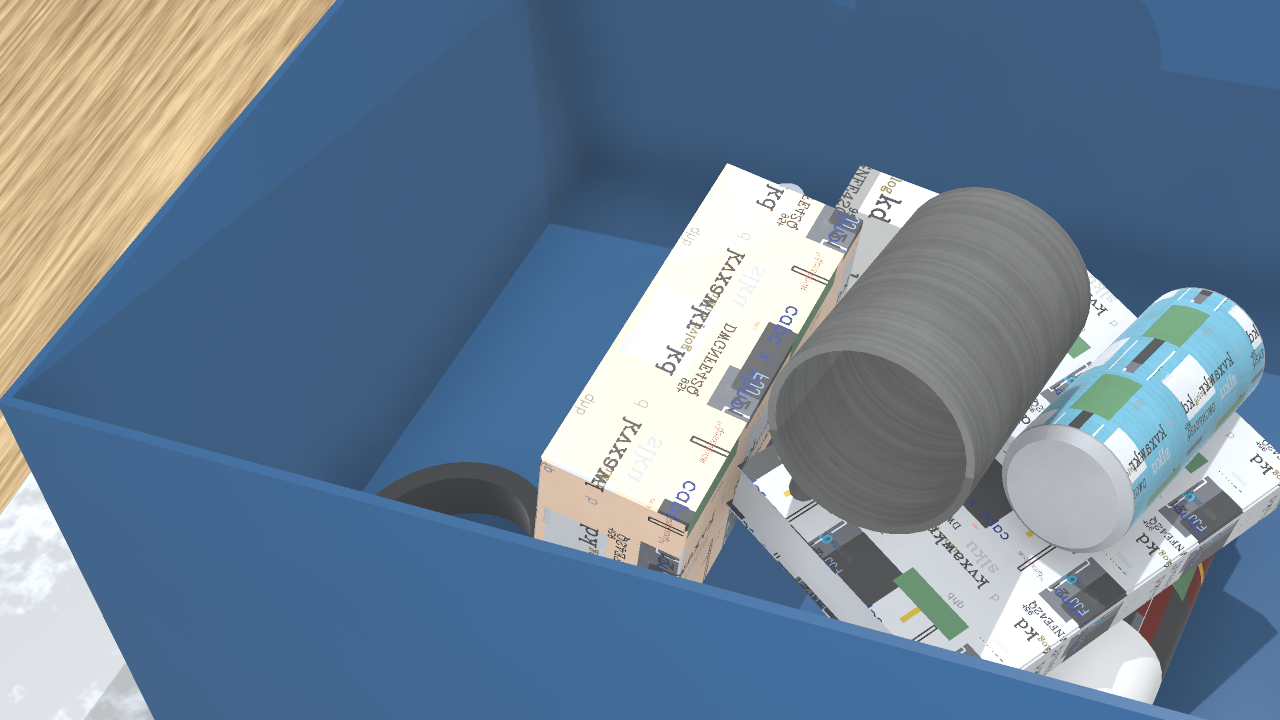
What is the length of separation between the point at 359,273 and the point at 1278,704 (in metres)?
0.44

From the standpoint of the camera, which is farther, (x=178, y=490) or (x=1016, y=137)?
(x=1016, y=137)

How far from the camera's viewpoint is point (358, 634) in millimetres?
927

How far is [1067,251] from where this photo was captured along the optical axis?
91.4 cm

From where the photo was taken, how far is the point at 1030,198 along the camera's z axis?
1183mm

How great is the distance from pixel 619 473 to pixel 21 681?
35.2 cm

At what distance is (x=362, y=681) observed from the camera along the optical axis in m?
0.95

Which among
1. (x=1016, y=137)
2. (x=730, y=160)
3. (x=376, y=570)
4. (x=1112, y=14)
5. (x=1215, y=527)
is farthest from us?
(x=730, y=160)

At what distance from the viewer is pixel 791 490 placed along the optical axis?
36.10 inches

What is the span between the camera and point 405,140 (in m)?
1.14

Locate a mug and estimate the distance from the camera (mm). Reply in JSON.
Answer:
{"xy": [953, 325], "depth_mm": 856}

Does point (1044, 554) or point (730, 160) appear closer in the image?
point (1044, 554)

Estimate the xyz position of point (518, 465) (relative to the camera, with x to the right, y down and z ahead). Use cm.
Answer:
(-5.6, 4.9, 116.3)

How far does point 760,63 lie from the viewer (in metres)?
1.20

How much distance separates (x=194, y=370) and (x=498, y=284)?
0.25 m

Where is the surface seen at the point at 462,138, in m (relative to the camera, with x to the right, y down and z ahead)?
(-0.083, -0.104, 1.183)

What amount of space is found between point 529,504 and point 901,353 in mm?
312

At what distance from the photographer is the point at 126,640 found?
1.02m
